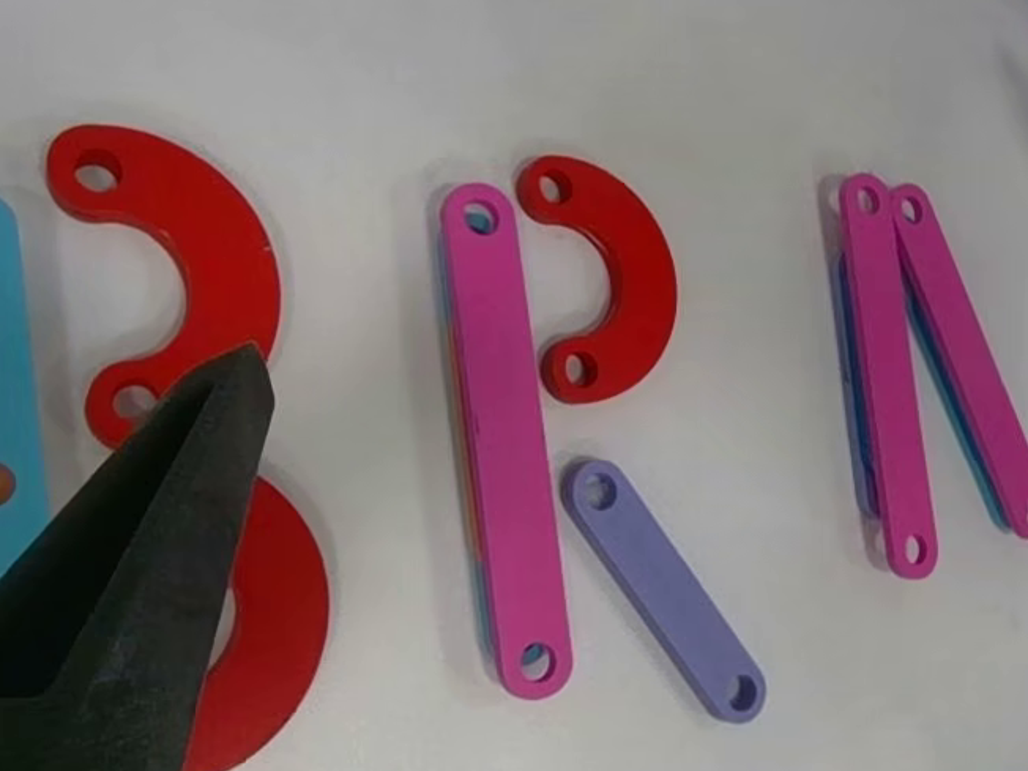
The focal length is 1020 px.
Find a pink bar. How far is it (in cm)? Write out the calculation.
Position in the image: (483, 254)
Edges: (475, 185), (535, 697)
Span in pixels = √((535 − 475)² + (697 − 185)²) = 516 px
Actual span ≈ 13.0 cm
Distance = focal length × actual span ÷ span in pixels = 1020 × 13.0 ÷ 516 = 25.7 cm
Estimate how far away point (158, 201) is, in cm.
22.7
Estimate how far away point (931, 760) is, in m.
0.326
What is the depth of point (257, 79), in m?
0.249
